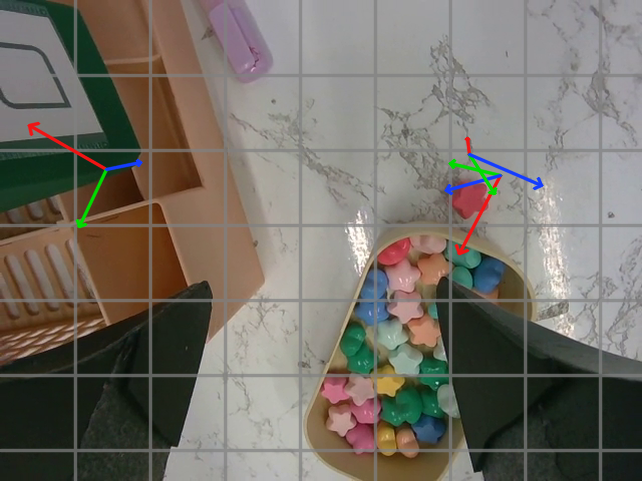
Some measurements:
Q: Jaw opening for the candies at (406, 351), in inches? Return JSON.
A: {"estimate_in": 0.9}
